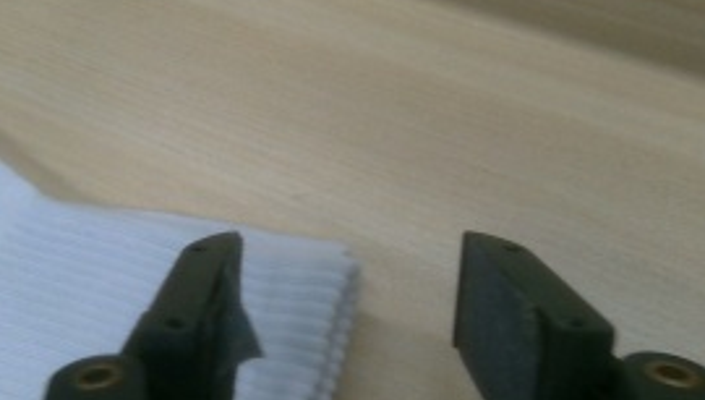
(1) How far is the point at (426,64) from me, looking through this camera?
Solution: 16.3 centimetres.
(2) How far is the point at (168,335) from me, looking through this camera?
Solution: 6.4 centimetres.
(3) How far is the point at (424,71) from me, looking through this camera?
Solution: 16.2 centimetres.
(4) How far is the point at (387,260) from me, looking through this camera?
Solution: 14.4 centimetres.
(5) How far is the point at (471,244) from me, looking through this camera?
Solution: 9.9 centimetres.
